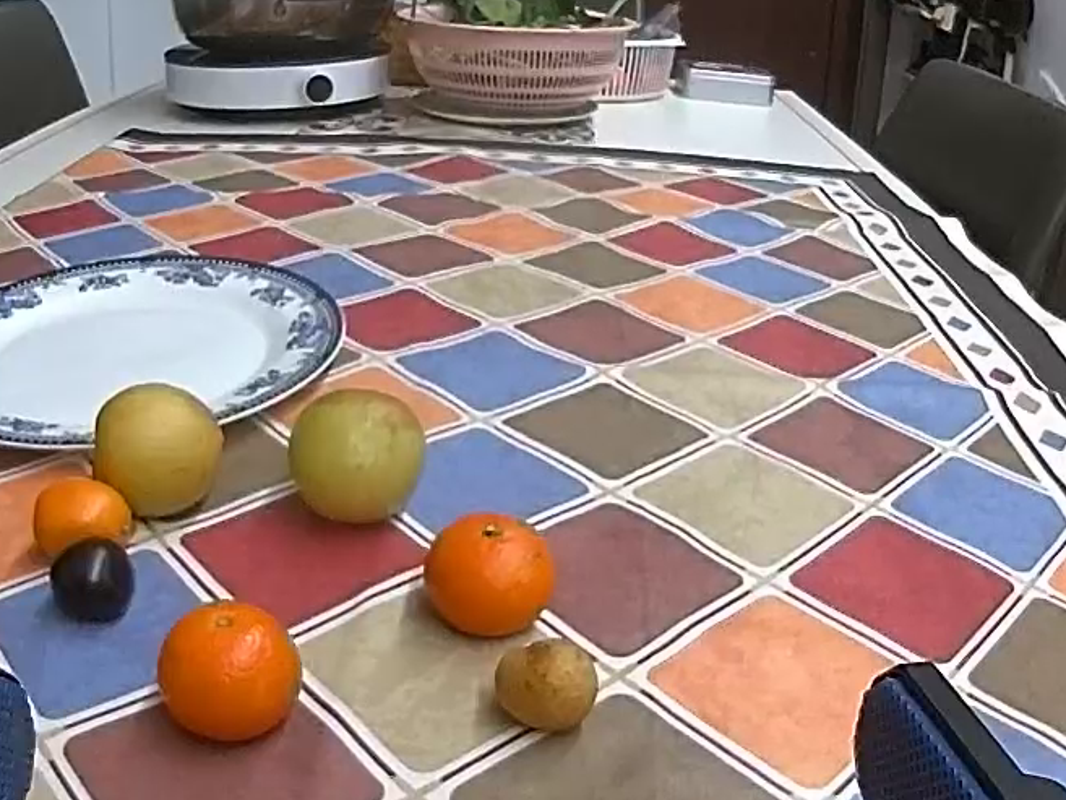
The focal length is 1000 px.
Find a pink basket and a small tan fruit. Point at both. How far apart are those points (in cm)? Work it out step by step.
Pink basket: pixel (479, 64), depth ≈ 92.5 cm
Small tan fruit: pixel (542, 679), depth ≈ 26.0 cm
Difference in the image plane ≈ 37.8 cm
Depth difference = 92.5 - 26.0 = 66.5 cm
Straight-line distance = √(difference in the image plane² + depth difference²) = √(37.8² + 66.5²) = 76.5 cm
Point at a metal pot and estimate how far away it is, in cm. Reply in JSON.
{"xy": [281, 13], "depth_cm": 94.0}
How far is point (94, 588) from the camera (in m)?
0.30
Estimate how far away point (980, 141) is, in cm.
83.8
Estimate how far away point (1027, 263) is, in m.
0.71
